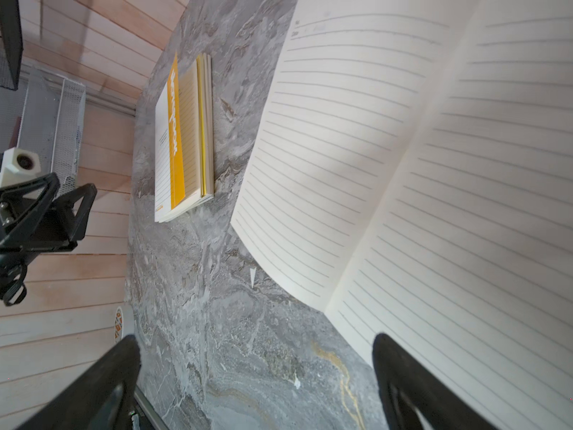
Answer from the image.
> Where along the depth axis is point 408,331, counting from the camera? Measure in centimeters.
15.3 cm or so.
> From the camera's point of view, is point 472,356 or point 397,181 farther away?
My answer is point 397,181.
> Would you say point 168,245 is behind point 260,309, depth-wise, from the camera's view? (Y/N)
Y.
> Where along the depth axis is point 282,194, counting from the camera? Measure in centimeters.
The camera is 22.9 cm from point 282,194.
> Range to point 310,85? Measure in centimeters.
21.3 cm, roughly.
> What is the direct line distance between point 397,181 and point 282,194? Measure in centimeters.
Roughly 10.1 cm in a straight line.
